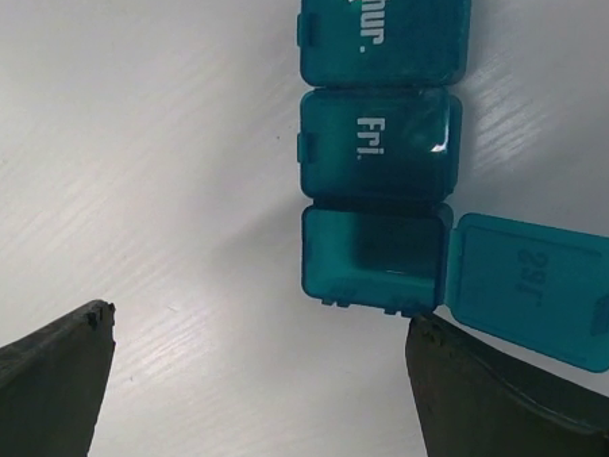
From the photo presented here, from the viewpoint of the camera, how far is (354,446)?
0.184 m

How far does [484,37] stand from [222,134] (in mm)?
85

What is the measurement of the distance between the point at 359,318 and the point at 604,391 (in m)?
0.070

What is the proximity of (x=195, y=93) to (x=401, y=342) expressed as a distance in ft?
0.350

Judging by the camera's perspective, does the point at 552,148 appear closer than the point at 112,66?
Yes

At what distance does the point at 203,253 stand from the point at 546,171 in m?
0.114

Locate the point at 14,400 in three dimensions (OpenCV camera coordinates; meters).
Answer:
(-0.051, 0.030, 0.088)

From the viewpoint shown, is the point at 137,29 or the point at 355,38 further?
the point at 137,29

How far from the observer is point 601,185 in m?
0.138

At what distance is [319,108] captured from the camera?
140 millimetres

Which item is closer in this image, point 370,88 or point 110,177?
point 370,88

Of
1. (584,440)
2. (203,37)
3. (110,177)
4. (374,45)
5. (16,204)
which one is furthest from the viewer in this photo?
(16,204)

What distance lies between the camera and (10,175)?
22.6cm

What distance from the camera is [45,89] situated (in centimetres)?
20.7

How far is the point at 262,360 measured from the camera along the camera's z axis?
0.192 m

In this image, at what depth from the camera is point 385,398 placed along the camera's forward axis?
175 millimetres

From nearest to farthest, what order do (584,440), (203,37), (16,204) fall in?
(584,440), (203,37), (16,204)

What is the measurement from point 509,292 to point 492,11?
0.072 metres

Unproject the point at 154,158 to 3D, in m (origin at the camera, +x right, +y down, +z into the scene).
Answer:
(-0.055, -0.025, 0.192)

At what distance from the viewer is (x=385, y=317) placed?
16.9 centimetres

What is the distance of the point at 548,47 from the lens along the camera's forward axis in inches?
5.37

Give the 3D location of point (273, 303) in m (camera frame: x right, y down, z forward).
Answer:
(-0.011, 0.026, 0.185)
